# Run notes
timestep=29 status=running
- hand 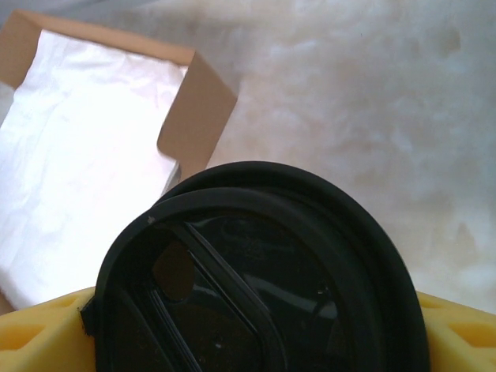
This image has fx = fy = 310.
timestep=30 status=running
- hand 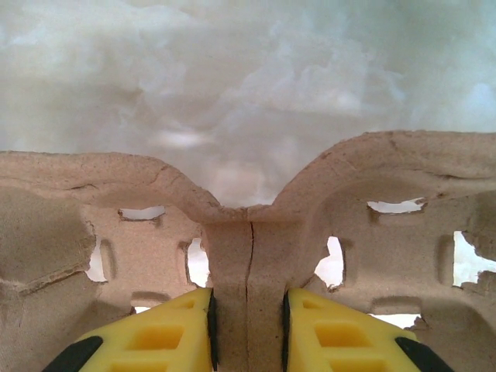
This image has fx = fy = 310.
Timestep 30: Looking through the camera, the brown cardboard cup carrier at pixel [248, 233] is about 0.084 meters away.
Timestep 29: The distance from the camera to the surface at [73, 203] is 0.219 meters.
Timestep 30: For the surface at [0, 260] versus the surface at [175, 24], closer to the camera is the surface at [0, 260].
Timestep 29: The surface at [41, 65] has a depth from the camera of 0.270 meters.
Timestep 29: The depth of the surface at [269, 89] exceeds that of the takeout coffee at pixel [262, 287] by 0.146 meters.
